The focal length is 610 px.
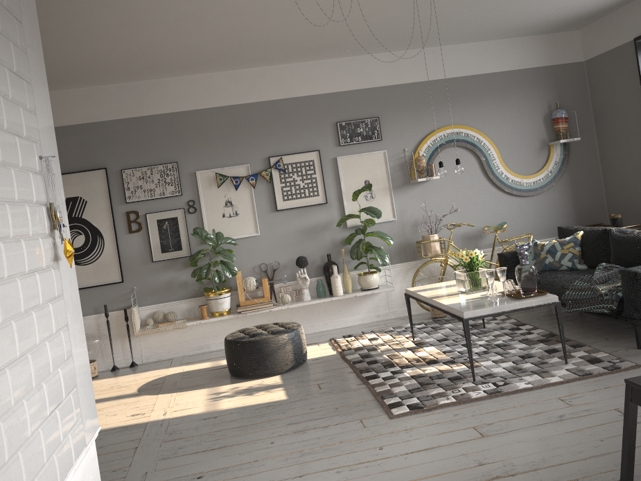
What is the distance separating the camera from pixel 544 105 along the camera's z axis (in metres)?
7.20

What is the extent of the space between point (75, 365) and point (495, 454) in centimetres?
210

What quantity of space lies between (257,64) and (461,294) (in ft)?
11.0

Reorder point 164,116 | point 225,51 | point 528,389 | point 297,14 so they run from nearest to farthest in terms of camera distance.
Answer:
point 528,389
point 297,14
point 225,51
point 164,116

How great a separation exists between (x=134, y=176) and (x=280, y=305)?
209 centimetres

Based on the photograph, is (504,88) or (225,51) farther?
(504,88)

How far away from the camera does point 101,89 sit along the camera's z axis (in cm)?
646

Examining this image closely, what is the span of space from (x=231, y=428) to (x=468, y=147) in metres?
4.35

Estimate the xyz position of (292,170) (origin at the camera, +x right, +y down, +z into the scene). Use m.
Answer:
(-0.31, -0.77, 6.77)

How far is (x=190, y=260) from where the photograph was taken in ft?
20.9

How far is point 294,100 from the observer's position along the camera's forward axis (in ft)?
22.2

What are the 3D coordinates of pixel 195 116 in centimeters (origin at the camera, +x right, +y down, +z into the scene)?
(-136, -135, 662)

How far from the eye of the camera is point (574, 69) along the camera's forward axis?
23.8 feet

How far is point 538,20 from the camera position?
6461 millimetres

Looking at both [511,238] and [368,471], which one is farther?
[511,238]

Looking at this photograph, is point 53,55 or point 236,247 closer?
point 53,55

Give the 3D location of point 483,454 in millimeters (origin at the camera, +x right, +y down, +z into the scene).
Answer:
(839, 1099, 3237)

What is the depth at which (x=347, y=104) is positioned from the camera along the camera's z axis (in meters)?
6.86

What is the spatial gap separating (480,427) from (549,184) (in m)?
4.39

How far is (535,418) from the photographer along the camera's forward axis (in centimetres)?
360

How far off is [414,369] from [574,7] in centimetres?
407

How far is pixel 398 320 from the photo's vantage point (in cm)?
683

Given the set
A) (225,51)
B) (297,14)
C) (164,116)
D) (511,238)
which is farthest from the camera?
(511,238)
